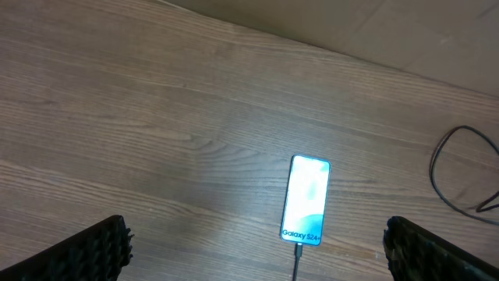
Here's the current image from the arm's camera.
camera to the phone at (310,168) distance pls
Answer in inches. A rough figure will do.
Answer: 19 inches
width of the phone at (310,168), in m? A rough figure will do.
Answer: 0.07 meters
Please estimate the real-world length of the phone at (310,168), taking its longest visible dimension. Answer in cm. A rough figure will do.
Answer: 16 centimeters
